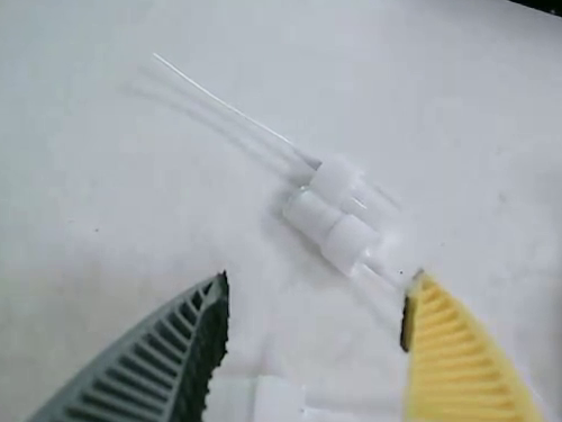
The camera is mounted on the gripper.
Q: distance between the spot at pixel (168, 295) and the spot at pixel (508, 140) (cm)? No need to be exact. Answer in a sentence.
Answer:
From the spot at pixel (168, 295) to the spot at pixel (508, 140) it is 21 centimeters.
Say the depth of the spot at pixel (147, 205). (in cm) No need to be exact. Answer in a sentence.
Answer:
The spot at pixel (147, 205) sits 23 centimeters from the camera.
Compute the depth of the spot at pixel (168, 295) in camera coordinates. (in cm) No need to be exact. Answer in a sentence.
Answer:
The spot at pixel (168, 295) lies at roughly 21 centimeters from the camera.
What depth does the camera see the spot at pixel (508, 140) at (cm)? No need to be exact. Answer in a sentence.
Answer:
The spot at pixel (508, 140) sits 30 centimeters from the camera.
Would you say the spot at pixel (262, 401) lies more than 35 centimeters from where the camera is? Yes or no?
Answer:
No
